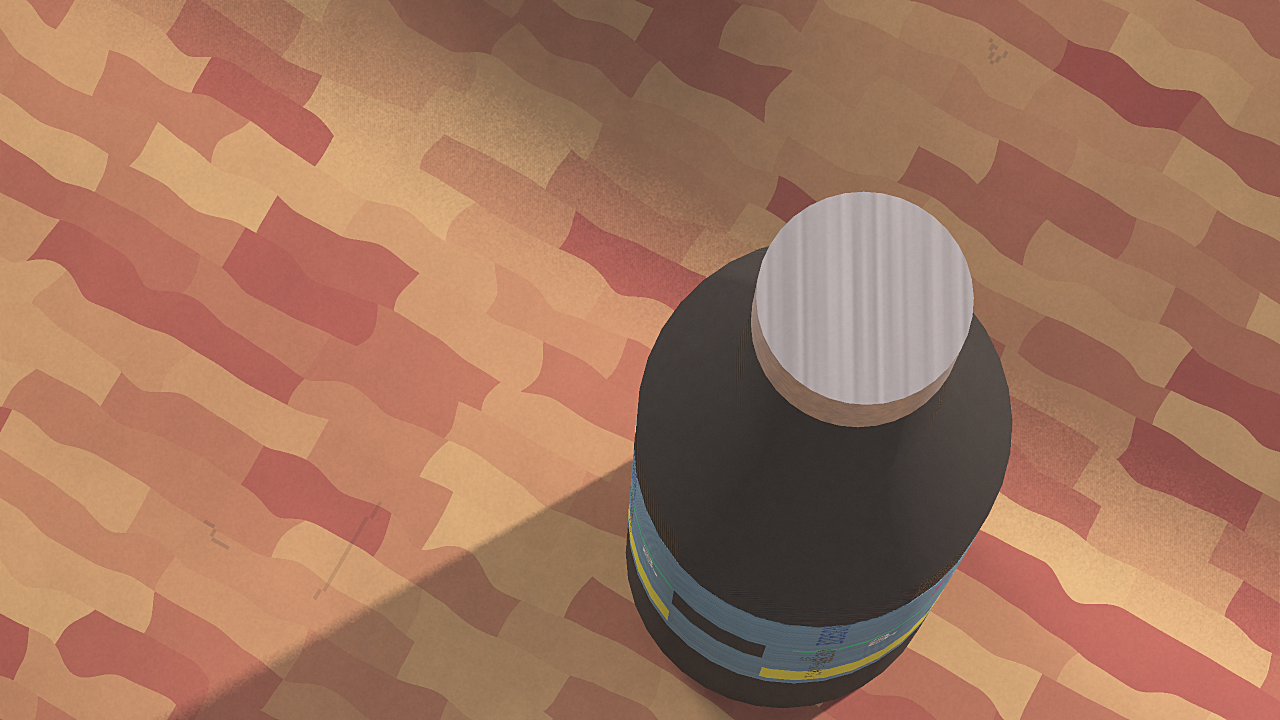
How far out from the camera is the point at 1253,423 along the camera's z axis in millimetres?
806

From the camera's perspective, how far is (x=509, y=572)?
79.8cm

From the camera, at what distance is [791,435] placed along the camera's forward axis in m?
0.606

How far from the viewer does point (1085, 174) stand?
0.815 meters

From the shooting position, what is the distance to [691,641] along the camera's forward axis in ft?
2.454

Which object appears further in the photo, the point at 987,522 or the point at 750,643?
the point at 987,522

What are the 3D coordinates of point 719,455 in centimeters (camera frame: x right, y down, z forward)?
(1.2, 1.5, 63.6)

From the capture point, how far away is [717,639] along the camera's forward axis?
0.725 metres

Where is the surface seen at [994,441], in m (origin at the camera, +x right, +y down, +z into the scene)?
(0.056, 0.013, 0.654)

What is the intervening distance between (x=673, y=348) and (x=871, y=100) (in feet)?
0.571

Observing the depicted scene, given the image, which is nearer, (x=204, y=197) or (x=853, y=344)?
(x=853, y=344)

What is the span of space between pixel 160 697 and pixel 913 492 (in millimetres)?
211

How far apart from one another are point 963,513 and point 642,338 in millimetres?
165

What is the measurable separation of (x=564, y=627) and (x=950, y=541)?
156 millimetres

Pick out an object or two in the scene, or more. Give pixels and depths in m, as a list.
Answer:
- bottle (814, 453): 0.610 m

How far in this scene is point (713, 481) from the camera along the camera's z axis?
2.105ft

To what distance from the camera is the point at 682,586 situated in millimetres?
700

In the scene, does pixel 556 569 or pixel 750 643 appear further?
pixel 556 569
